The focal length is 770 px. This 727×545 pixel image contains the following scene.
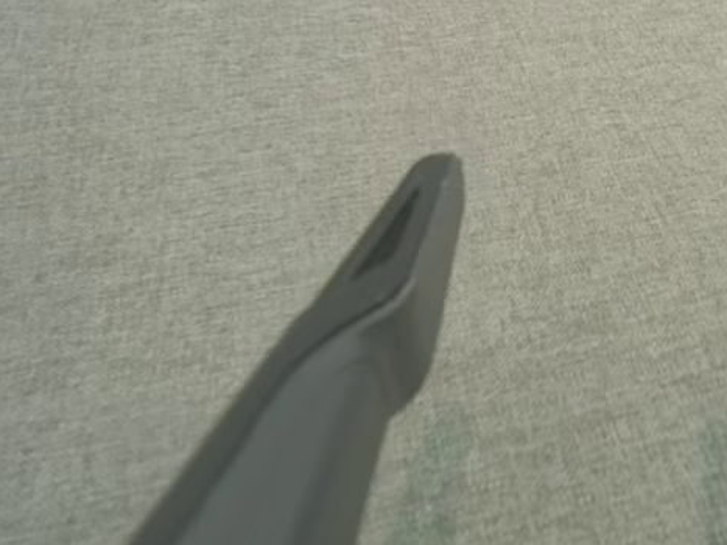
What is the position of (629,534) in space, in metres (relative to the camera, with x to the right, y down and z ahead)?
(0.041, 0.041, 0.120)

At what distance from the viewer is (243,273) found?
0.160 m

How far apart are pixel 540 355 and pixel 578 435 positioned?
1.6cm

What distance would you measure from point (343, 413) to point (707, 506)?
7.2 cm

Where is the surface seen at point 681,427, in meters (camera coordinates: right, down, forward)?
(0.054, 0.028, 0.127)

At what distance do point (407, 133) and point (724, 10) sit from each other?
0.104 m

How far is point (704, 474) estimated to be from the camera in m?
0.122

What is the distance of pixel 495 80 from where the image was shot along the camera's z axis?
18.9 cm

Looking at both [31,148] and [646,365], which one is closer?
[646,365]

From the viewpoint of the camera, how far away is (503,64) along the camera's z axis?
19.1cm

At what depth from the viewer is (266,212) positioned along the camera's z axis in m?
0.169

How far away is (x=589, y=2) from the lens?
208 millimetres

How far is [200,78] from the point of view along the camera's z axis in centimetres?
20.0

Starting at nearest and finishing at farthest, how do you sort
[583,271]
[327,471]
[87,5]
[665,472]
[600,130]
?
[327,471] < [665,472] < [583,271] < [600,130] < [87,5]

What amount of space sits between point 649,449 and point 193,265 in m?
0.092

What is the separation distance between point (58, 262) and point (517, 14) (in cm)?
12.5

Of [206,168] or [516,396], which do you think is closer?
[516,396]

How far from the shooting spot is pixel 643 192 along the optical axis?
6.25 inches

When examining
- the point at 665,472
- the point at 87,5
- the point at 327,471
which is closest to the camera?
the point at 327,471

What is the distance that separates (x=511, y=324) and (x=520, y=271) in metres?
0.012

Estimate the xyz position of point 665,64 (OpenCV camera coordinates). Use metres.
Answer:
(0.077, -0.053, 0.184)

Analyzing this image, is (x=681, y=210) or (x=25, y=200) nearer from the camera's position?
(x=681, y=210)

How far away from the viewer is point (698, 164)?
0.531 ft
